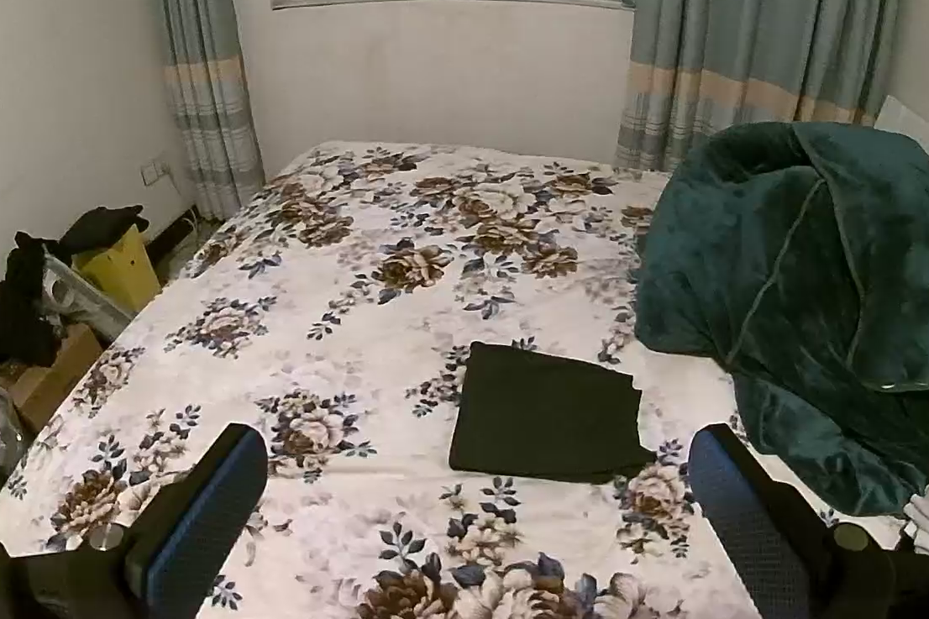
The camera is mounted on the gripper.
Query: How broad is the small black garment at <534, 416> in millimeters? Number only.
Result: 302
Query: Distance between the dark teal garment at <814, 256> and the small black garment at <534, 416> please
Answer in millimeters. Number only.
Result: 604
